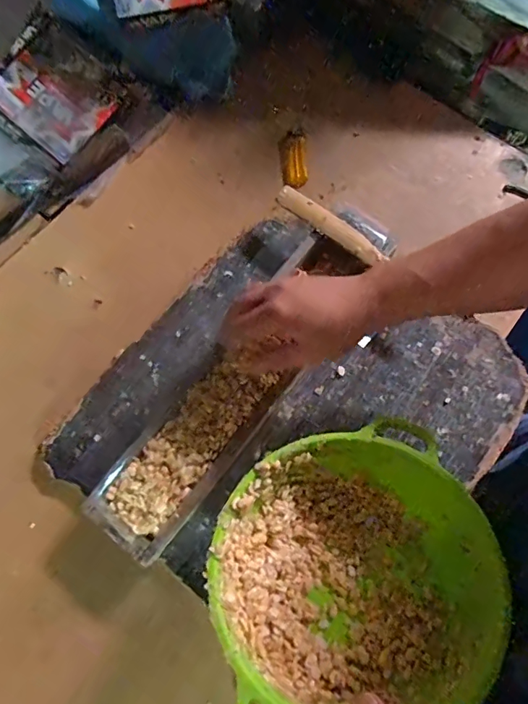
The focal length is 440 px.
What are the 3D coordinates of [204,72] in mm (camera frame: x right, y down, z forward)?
(-76, -356, 567)

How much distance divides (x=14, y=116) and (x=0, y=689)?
2.155 ft

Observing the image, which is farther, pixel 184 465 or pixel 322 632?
pixel 184 465

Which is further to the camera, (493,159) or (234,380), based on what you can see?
(493,159)

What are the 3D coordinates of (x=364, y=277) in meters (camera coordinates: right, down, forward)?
(0.087, -0.065, 0.386)

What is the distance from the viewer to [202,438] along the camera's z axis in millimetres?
445

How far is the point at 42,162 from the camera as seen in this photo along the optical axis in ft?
1.871

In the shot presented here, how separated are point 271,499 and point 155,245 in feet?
1.147

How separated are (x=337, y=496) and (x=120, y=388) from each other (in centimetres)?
26.1

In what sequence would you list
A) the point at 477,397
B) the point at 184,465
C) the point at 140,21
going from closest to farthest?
the point at 184,465, the point at 477,397, the point at 140,21

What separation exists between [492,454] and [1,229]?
0.641 metres

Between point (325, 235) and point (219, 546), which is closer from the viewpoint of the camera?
point (219, 546)

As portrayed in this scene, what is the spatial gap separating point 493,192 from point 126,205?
47.5 centimetres

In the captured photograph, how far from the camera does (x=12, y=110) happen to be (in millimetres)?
578

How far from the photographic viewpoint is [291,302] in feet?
1.233

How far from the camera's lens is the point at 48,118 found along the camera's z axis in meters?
0.581

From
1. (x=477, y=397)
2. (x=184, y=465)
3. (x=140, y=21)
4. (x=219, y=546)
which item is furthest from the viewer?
(x=140, y=21)

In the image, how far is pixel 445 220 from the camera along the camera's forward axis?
1.873ft

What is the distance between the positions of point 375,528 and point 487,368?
223mm

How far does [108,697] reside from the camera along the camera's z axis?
445mm

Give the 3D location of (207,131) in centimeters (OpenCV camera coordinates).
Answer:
(-7.4, -29.4, 59.1)

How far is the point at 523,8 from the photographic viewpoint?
0.546 metres

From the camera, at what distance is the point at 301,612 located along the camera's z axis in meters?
0.378
